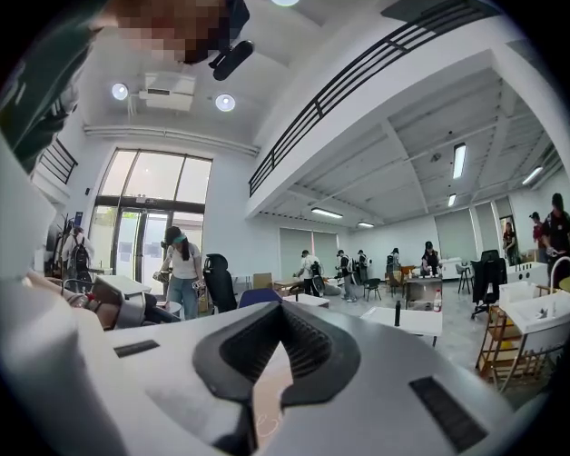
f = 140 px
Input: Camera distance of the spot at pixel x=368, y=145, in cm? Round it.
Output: roughly 164 cm
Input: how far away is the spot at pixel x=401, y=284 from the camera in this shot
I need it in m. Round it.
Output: roughly 2.74 m
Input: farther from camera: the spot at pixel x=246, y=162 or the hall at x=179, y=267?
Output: the spot at pixel x=246, y=162
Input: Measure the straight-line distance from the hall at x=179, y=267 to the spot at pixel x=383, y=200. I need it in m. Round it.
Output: roughly 4.53 m
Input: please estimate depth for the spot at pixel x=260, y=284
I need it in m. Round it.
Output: roughly 3.76 m
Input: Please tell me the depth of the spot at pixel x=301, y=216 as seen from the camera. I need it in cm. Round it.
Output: roughly 468 cm
